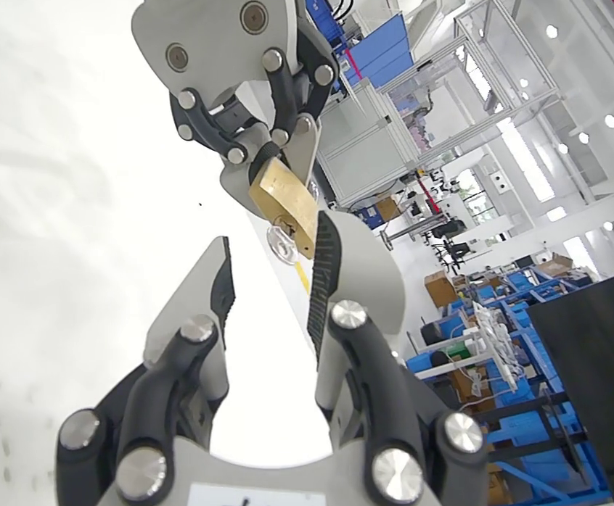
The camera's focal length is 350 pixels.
### Which of the spot at column 138, row 54 and the spot at column 108, row 88 is at the greater distance from the camera?
The spot at column 138, row 54

### Guess how far the brass padlock is from the lens. A rough figure will do. If it isn't there, say "not visible".
About 16cm

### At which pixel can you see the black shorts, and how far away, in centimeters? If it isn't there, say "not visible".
not visible

